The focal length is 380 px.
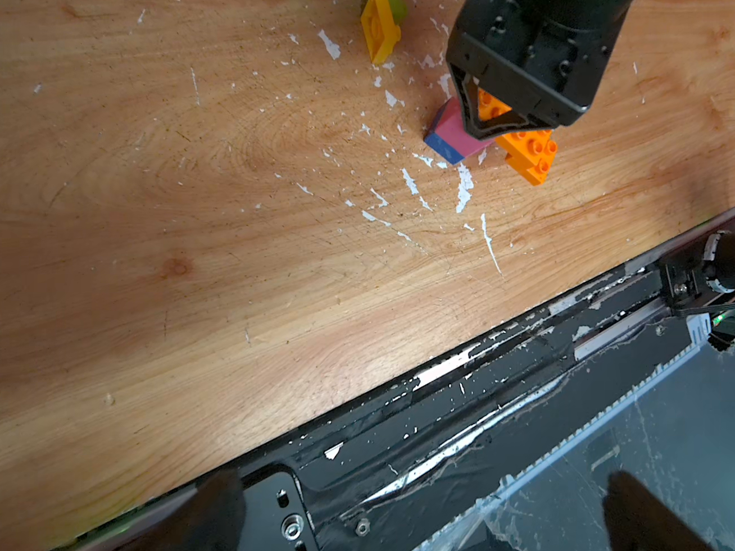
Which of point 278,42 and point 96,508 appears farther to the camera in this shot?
point 278,42

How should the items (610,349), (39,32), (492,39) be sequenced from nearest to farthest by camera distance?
(492,39) < (39,32) < (610,349)

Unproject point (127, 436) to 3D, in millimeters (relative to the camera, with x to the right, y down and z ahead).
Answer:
(-133, 85, 235)

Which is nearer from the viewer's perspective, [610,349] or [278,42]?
[278,42]

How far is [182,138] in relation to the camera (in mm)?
247

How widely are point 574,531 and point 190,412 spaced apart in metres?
0.34

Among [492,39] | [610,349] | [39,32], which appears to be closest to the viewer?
[492,39]

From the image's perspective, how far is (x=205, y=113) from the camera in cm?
25.0

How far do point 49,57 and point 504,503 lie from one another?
1.361 feet

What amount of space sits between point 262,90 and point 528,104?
0.17 m

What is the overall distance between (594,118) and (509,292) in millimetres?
196

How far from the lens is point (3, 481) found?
0.22 m

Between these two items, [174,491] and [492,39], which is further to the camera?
[174,491]

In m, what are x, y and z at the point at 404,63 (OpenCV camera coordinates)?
(0.031, -0.153, 0.290)

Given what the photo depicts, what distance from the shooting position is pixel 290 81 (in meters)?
0.27

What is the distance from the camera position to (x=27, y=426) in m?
0.22

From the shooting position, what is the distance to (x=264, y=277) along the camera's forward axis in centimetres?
25.8

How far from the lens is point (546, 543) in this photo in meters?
0.32

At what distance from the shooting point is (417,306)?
28.8 cm

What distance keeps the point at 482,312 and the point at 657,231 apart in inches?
9.64

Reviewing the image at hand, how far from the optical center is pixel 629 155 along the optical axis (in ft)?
1.20

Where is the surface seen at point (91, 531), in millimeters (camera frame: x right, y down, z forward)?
(-149, 132, 231)

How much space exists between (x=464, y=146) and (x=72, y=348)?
0.27m
